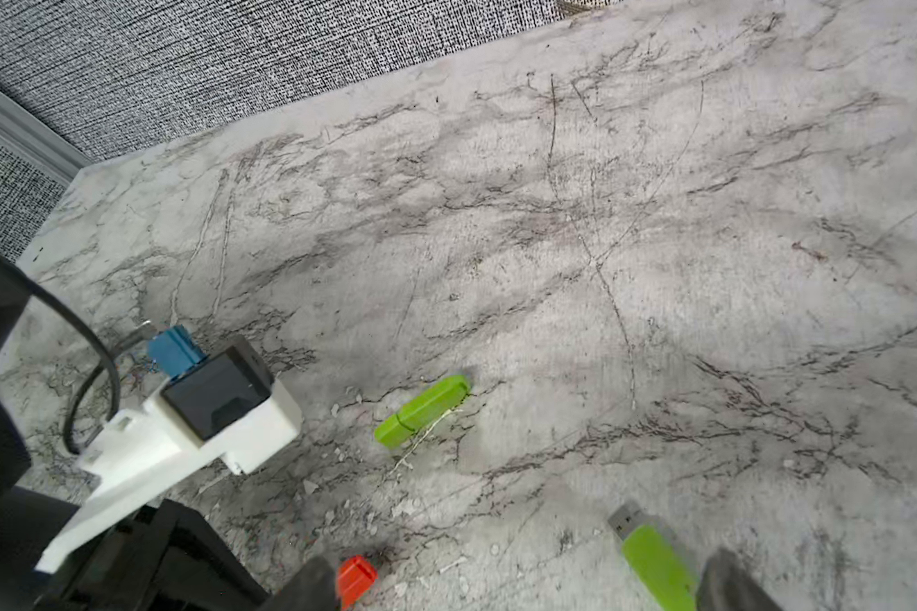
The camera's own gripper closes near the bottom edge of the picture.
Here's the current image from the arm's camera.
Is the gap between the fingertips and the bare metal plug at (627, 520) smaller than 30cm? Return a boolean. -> true
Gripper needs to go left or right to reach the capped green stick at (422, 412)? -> left
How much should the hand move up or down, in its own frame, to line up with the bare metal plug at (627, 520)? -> 9.7cm down
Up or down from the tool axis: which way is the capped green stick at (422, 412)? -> down
